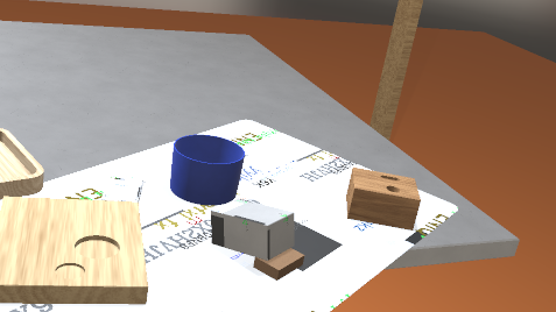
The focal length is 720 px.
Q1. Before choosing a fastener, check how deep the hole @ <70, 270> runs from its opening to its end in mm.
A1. 3

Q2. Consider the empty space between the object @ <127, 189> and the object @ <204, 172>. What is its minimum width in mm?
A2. 36

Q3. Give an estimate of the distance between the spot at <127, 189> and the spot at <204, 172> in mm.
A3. 99

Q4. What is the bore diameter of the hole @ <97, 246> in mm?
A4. 47

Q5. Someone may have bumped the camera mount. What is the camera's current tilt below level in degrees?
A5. 23

